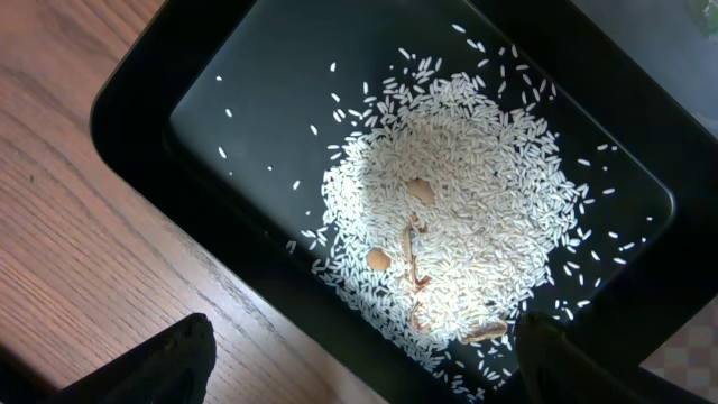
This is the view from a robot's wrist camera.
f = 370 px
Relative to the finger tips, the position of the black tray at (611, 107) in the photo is higher.
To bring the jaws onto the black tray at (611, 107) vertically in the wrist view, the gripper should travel 1.4 inches up.
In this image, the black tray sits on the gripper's right.
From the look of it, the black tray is 7.0 inches from the camera.
